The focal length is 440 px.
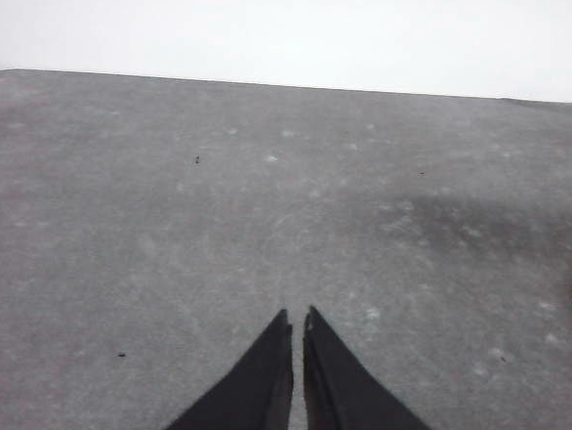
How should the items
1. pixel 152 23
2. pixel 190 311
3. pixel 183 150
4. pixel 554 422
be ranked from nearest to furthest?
pixel 554 422 < pixel 190 311 < pixel 183 150 < pixel 152 23

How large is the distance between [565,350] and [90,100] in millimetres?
591

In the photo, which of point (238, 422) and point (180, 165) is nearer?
point (238, 422)

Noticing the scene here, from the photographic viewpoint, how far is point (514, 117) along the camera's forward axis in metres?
0.648

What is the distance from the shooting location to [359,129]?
57.5 centimetres

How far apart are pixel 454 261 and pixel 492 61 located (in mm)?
476

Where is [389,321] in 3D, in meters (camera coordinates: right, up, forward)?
(0.067, -0.069, 0.286)

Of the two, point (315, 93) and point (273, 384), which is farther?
point (315, 93)

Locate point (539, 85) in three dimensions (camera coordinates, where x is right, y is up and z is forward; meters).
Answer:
(0.406, 0.208, 0.706)

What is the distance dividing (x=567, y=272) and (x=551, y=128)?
36.0cm

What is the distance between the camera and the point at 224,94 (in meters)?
0.661

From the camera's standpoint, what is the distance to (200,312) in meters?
0.284

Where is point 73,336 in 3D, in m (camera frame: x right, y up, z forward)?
(-0.124, -0.071, 0.263)

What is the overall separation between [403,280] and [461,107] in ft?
1.499

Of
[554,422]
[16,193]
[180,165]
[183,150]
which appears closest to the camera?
[554,422]

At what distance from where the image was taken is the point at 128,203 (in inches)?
15.27

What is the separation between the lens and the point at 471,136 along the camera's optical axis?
57.4 centimetres

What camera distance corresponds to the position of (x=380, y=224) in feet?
1.260

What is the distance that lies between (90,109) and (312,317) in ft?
1.775

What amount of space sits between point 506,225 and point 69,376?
35.6 cm

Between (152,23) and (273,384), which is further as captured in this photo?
(152,23)

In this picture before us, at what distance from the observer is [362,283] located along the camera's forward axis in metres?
0.315

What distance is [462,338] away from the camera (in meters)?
0.276
